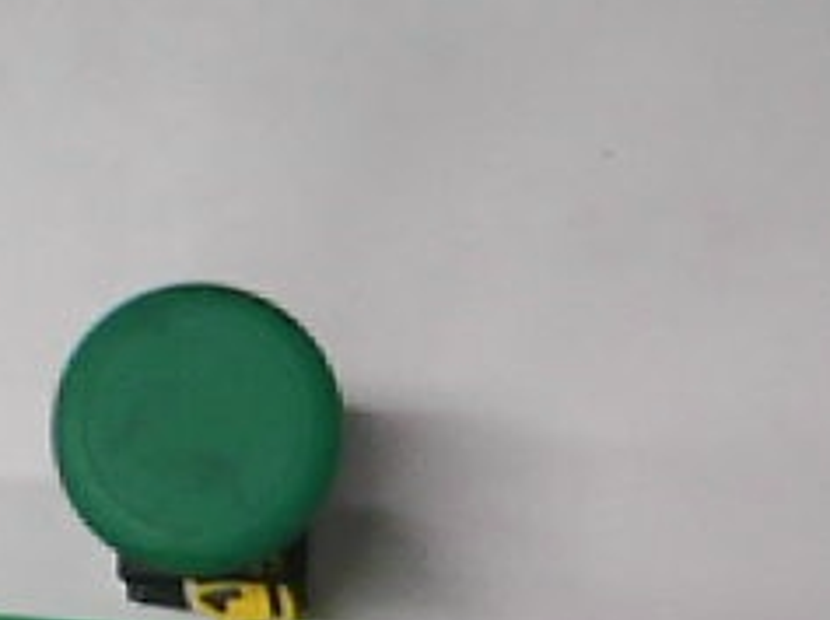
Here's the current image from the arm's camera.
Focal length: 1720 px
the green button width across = 4 centimetres
